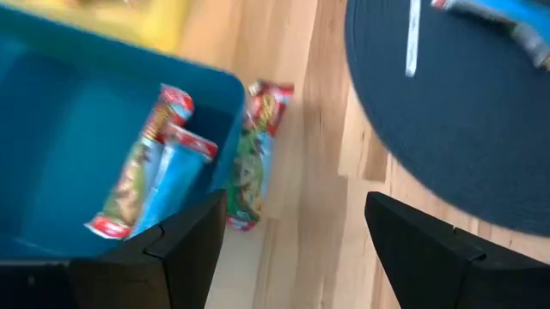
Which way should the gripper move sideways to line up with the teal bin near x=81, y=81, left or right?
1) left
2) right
1) left
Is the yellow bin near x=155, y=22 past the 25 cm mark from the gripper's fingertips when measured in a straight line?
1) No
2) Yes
1) No
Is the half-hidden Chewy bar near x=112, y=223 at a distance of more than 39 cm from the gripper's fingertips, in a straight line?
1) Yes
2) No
2) No
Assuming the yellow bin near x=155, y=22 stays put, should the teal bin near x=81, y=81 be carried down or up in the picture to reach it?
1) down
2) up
2) up
